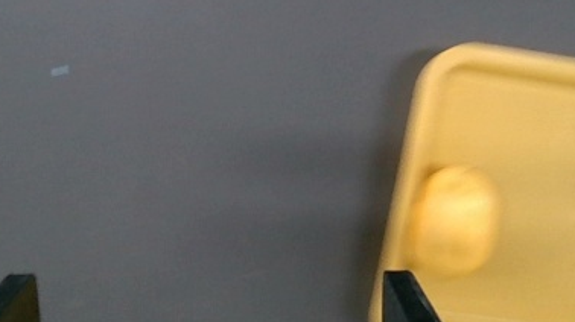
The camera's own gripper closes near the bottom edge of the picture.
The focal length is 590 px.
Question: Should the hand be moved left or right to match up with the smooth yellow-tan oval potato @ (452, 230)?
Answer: right

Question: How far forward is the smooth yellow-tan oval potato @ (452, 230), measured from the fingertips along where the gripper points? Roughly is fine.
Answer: 28 centimeters

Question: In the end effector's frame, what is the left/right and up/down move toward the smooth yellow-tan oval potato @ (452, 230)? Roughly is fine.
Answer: right: 17 centimeters, down: 7 centimeters

